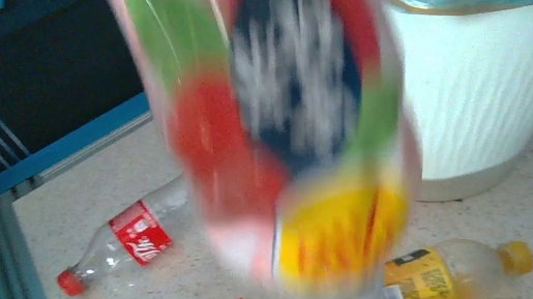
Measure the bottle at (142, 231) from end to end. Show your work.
Physical size ≈ 16.9 cm
Endpoints: (61, 288), (188, 200)
Size in pixels = √((188 - 61)² + (288 - 200)²) = 155 px
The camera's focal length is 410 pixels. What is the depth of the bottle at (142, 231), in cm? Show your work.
Distance = focal length × physical size / size in pixels = 410 × 16.9 / 155 = 44.7 cm
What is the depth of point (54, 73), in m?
0.620
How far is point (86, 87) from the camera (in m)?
0.661
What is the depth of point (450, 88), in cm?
32.4
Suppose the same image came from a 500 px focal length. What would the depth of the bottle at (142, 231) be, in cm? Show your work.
Distance = focal length × physical size / size in pixels = 500 × 16.9 / 155 = 54.5 cm
